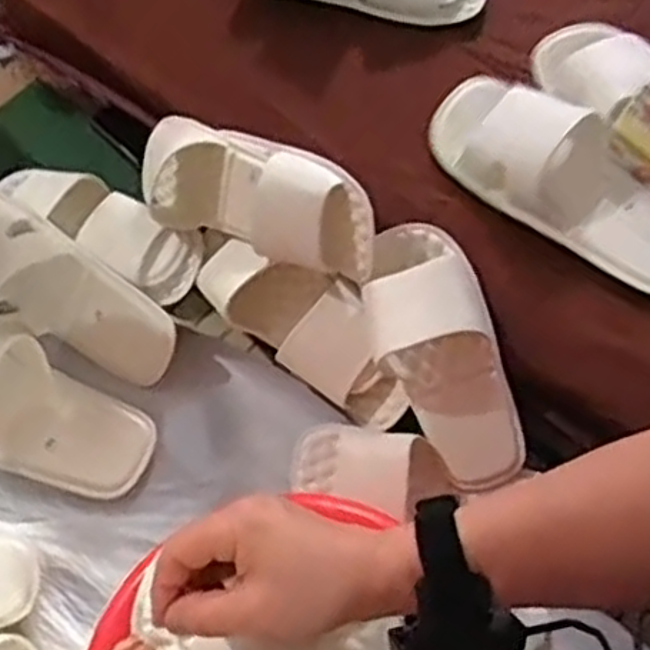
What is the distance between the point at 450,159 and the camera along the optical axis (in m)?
0.857

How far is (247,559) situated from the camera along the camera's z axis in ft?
1.541

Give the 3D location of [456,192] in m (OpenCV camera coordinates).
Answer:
(0.123, -0.124, 0.854)

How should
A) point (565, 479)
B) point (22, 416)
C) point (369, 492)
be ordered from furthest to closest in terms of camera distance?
point (22, 416), point (369, 492), point (565, 479)

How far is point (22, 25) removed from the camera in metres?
1.033

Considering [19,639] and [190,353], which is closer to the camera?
[19,639]

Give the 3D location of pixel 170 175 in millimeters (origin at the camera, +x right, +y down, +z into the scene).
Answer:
(-155, -151, 941)

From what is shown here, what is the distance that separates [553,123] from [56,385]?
53.0 centimetres

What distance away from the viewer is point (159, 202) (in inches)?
37.77

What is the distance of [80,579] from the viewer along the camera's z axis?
81.0 cm

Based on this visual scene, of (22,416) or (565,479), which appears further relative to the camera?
(22,416)

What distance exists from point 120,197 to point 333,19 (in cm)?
28.9

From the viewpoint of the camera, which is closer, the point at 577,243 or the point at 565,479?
the point at 565,479

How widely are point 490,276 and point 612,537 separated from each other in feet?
1.371

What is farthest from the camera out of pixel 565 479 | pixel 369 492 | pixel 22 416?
pixel 22 416

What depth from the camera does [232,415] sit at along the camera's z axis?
883 mm

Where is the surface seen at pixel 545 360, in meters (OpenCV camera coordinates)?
(0.190, 0.031, 0.789)

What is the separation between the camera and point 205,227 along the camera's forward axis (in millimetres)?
939

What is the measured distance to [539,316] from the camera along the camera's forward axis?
801 mm

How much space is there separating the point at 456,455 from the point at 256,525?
37.0 cm

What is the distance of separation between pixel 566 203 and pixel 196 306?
0.376 m

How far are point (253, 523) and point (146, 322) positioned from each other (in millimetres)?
461

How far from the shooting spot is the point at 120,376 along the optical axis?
0.904m
